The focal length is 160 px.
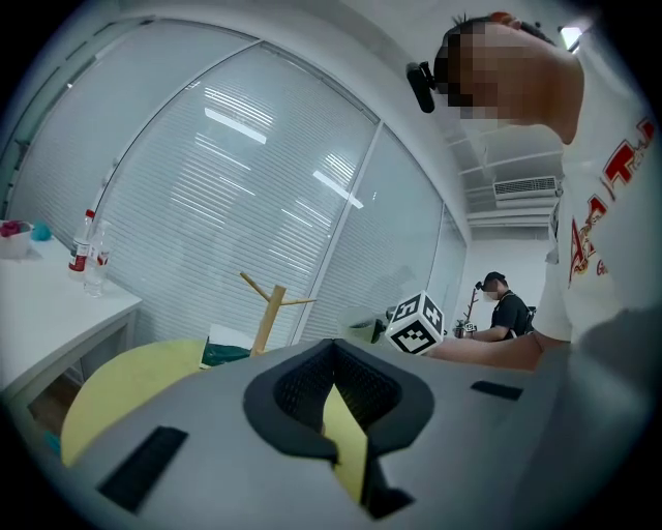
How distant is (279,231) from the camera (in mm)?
668

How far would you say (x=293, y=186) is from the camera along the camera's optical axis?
2.234ft

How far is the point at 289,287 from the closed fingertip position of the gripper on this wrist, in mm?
630

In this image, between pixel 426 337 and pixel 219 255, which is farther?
pixel 219 255

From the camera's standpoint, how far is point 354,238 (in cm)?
86.2

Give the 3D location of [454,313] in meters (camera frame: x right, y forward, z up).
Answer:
(1.764, 1.841, -0.709)

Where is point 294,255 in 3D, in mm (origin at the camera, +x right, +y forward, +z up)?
(-170, 708, 39)

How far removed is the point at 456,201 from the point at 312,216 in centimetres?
208.4

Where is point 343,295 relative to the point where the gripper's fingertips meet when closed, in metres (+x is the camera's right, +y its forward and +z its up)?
(0.062, 0.738, -0.123)

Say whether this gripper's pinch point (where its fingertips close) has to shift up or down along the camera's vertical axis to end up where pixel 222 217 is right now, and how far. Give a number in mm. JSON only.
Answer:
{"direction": "up", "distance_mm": 238}

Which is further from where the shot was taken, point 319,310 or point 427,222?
point 427,222

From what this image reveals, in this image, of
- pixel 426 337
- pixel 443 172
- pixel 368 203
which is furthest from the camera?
pixel 443 172

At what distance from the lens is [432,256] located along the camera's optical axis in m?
1.339

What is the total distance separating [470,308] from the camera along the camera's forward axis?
5.541 feet

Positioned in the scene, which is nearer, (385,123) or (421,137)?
(385,123)

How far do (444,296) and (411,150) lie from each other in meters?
1.563

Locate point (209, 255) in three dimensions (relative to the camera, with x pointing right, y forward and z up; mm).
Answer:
(-482, 528, 34)

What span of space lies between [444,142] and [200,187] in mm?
2677

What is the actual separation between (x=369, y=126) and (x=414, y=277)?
1212mm

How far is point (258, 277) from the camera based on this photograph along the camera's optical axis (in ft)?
2.077

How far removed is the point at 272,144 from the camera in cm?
60.8

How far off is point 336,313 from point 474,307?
222.3 cm

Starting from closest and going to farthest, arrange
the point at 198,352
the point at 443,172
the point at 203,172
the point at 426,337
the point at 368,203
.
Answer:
the point at 426,337
the point at 198,352
the point at 203,172
the point at 368,203
the point at 443,172

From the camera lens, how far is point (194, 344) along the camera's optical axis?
1.334 ft

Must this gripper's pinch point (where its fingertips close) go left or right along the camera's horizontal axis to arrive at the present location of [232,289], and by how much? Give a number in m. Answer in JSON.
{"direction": "left", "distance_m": 0.418}

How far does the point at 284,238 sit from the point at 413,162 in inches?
51.49

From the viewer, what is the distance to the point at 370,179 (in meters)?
0.906
